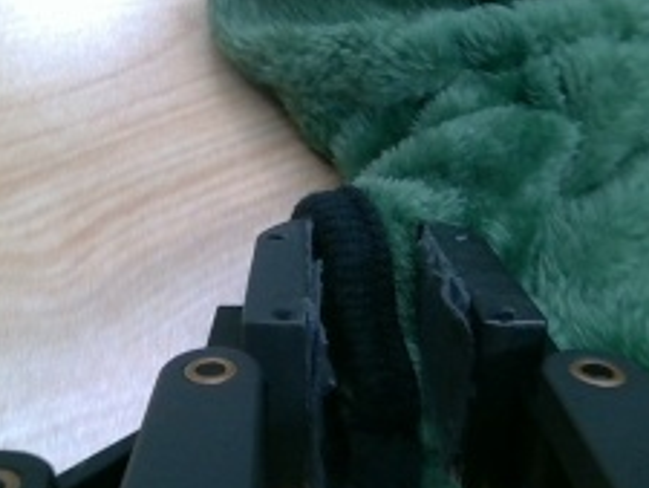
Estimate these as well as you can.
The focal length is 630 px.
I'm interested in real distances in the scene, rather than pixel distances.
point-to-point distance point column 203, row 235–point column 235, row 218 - 0.7 centimeters
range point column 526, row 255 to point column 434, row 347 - 2.6 centimeters
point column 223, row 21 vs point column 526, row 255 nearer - point column 526, row 255
